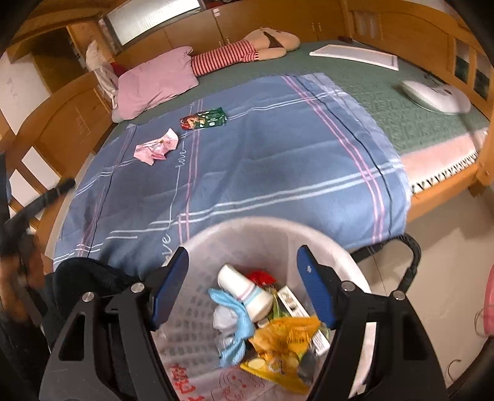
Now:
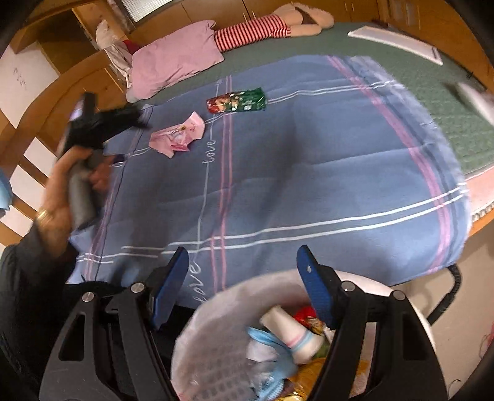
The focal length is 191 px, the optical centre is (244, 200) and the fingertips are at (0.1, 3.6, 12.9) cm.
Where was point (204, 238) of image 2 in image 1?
[174, 218]
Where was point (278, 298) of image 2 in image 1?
[229, 258]
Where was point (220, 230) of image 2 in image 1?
[186, 209]
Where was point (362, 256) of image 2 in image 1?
[293, 220]
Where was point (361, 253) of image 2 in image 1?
[293, 217]
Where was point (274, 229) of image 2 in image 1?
[223, 204]
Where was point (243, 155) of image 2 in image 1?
[205, 158]
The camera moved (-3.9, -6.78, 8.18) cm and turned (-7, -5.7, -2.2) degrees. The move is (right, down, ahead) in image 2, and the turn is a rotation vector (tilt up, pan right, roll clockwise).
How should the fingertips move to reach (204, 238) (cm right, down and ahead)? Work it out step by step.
In image 1: (174, 218)
Lens distortion: small
With the camera's turn undone = (174, 218) rotated by (7, 5.7, 2.2) degrees = (195, 192)
Shift in y = 192 - 238 = -46 px
Pixels from centre = 192 - 200 = -8 px
Depth = (focal length * move down - pixels from centre * move ahead) / shift = (191 * (-6.78) - (-8) * 8.18) / (-46) = (-1294.98 - (-65.44)) / (-46) = -1229.54 / (-46) = 26.7 cm
Right of the camera: about -5.8 cm
Down from the camera: about 5.4 cm
From the fingertips = (right, down, depth) - fingertips = (-5.8, 5.4, 26.7) - (0.1, 3.6, 12.9) = (-5.9, 1.8, 13.8) cm
If I closed now, would that point be between the fingertips? no
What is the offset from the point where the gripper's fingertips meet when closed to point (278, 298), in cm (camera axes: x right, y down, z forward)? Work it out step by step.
In image 1: (229, 258)
Lens distortion: too large to triangulate
Depth: about 18.0 cm
Right of the camera: about 3.5 cm
Down from the camera: about 10.3 cm
From the fingertips = (right, down, depth) - fingertips = (3.5, 10.3, 18.0) - (0.1, 3.6, 12.9) = (3.4, 6.7, 5.1) cm
If I closed now, would that point be between the fingertips? no
